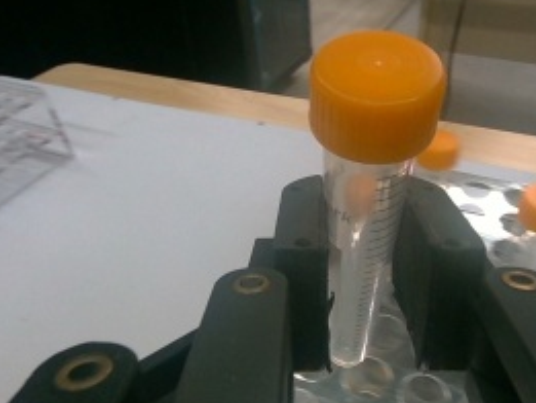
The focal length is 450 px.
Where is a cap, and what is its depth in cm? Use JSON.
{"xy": [378, 114], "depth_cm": 6.4}
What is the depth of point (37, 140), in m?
0.41
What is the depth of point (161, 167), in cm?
42.7
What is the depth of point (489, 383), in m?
0.08
